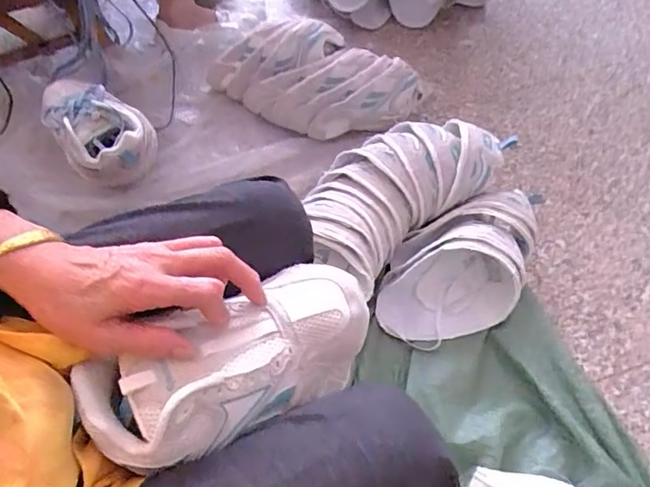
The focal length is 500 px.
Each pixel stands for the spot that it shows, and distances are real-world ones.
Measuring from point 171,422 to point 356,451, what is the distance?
120 millimetres

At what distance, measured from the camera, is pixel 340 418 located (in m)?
0.338

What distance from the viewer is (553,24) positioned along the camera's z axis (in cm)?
123.9

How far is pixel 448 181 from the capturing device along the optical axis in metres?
0.812

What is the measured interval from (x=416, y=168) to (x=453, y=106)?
37.0 cm

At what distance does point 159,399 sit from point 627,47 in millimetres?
1359

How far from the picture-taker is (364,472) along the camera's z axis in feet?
1.028

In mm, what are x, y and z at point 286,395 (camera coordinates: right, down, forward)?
(-29, 114, 378)

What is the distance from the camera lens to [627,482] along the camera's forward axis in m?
0.682

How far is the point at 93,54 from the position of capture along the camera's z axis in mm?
992

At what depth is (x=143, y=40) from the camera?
45.58 inches

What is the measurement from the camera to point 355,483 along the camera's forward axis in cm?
30.9

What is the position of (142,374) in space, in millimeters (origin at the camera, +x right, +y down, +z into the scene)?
(-125, 90, 344)

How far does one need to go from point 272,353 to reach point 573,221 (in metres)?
0.777

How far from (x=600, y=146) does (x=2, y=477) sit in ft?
3.651

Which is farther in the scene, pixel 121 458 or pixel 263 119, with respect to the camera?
pixel 263 119

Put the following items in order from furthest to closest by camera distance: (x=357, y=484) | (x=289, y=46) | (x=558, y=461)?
(x=289, y=46) > (x=558, y=461) > (x=357, y=484)

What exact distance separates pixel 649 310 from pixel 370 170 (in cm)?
51.9

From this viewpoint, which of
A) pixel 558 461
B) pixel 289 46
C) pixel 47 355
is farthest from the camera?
pixel 289 46

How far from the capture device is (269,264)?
0.442 metres

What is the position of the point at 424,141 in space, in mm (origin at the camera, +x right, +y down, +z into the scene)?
(155, -159, 791)

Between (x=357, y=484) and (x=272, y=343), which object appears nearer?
(x=357, y=484)

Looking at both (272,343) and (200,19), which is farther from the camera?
(200,19)
